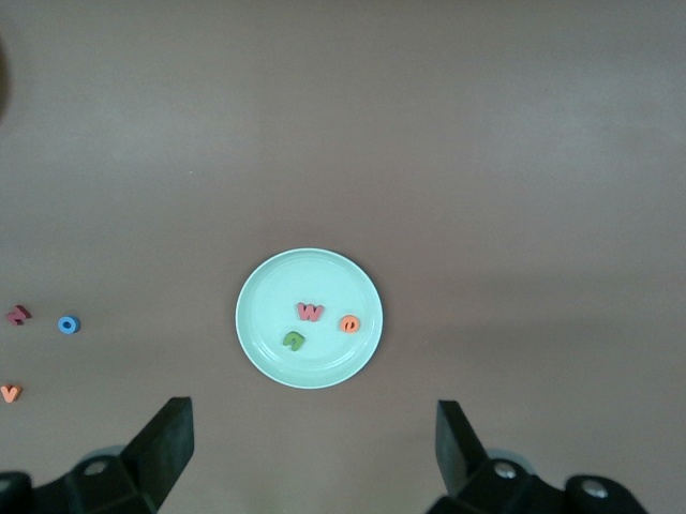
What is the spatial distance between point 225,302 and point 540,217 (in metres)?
0.448

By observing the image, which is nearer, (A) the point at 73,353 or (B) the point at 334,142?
(B) the point at 334,142

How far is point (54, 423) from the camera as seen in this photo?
61.0 centimetres

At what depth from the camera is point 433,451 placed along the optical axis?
61.6cm

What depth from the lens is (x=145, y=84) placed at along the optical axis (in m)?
0.531

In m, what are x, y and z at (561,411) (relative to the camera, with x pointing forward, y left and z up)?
(0.604, -0.317, -0.225)

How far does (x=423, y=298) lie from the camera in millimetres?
577

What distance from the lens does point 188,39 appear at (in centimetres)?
52.2

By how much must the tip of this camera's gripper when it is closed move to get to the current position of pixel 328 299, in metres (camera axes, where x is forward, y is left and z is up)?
(0.411, 0.013, 0.004)

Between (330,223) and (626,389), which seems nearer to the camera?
(330,223)

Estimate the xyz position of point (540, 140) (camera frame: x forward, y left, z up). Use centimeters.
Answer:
(54.3, -25.7, 15.6)

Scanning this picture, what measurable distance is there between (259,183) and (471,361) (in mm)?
386

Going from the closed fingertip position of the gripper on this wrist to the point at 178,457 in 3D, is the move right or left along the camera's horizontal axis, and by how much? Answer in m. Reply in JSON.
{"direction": "left", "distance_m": 0.045}

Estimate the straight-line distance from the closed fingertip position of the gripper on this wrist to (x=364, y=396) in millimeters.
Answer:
463

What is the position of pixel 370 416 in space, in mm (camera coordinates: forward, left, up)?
(608, -36, -231)

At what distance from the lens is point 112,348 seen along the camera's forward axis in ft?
1.940

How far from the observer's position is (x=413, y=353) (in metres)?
0.591

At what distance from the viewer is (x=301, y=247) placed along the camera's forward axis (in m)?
0.566

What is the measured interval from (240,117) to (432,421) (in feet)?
1.655

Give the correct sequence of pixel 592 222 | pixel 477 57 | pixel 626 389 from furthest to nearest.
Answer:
pixel 626 389
pixel 592 222
pixel 477 57

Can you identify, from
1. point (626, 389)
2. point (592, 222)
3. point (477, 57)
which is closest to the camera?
point (477, 57)

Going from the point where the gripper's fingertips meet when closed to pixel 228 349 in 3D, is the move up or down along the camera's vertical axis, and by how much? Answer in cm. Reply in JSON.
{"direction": "down", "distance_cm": 7.1}

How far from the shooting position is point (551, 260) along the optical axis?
0.569 metres

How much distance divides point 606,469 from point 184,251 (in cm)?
69.3

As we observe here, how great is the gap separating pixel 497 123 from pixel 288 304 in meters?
0.369

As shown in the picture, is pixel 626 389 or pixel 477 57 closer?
pixel 477 57

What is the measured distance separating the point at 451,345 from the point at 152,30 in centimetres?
57.5
